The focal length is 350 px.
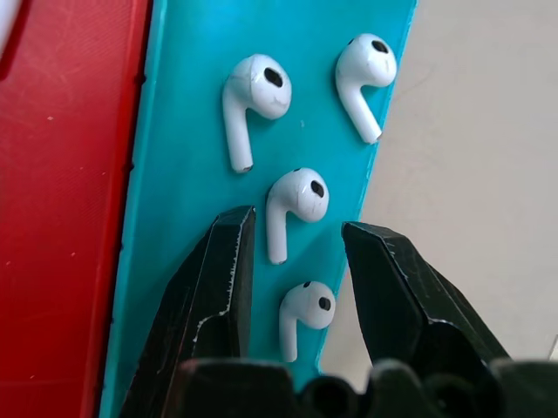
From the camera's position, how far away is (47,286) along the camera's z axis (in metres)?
0.076

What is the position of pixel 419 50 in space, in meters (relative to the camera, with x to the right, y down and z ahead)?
(0.048, -0.052, 0.113)

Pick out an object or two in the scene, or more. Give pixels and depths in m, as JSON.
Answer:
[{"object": "cyan tray", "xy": [182, 131], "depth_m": 0.085}]

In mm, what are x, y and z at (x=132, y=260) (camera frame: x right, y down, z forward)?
(-34, 13, 82)

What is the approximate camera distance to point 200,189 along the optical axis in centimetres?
9.0

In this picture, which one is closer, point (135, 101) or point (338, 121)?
point (135, 101)

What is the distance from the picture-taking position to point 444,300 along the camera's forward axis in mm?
65

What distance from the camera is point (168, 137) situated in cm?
8.4

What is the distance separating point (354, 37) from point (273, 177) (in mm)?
49

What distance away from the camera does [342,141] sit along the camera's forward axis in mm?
109

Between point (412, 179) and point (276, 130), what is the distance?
5.7 centimetres

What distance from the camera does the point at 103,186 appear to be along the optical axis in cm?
7.7

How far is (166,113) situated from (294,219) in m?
0.048

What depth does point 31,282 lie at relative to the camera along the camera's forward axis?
0.246 ft

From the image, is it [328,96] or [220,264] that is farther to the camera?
[328,96]

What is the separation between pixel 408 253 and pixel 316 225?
0.128 ft

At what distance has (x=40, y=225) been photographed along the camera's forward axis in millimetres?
74
